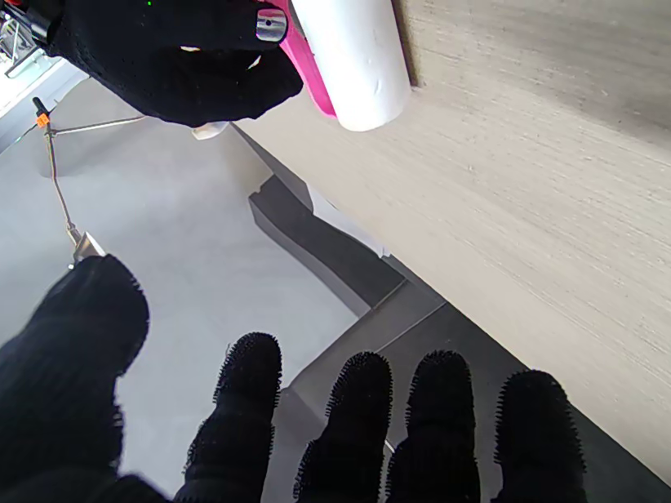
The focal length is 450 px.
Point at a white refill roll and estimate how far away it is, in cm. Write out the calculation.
Position in the image: (349, 27)
Endpoints: (319, 70), (399, 38)
Size in pixels = sqrt((399 - 319)**2 + (70 - 38)**2) = 86 px
True size ~ 4.3 cm
Depth = focal length * true size / size in pixels = 450 * 4.3 / 86 = 22.5 cm
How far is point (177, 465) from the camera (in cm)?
54.3
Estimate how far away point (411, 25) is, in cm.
21.6
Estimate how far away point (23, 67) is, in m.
4.740
